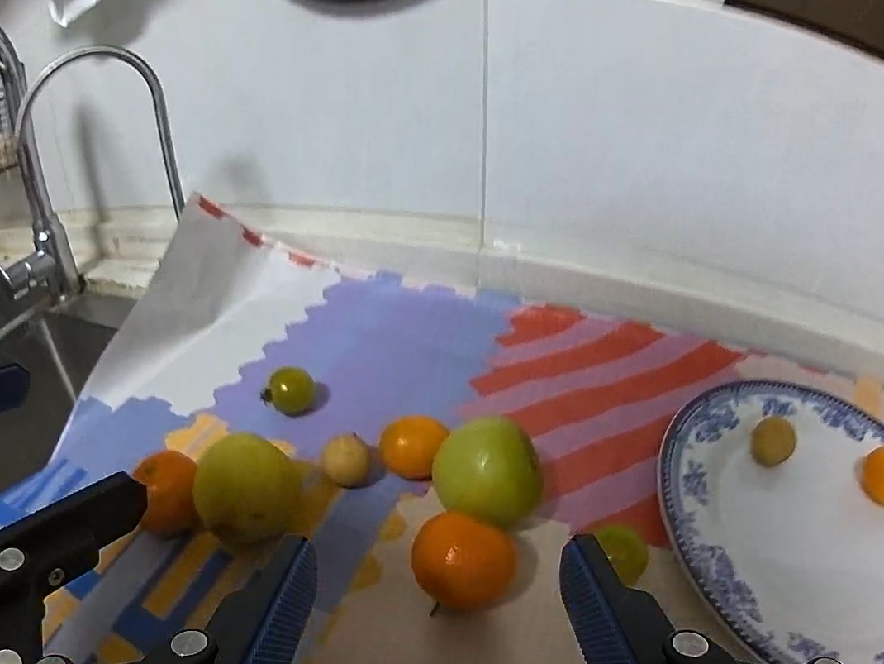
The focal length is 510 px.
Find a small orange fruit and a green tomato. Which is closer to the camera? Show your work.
Small orange fruit: pixel (465, 559), depth ≈ 17.8 cm
Green tomato: pixel (291, 387), depth ≈ 27.9 cm
Depths: 17.8 < 27.9
Answer: small orange fruit
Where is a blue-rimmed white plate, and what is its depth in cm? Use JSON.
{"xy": [810, 570], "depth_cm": 19.1}
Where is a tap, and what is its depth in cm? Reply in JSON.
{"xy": [52, 268], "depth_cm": 45.4}
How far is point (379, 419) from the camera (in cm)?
28.7
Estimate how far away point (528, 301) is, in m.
0.373
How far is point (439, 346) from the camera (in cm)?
34.2
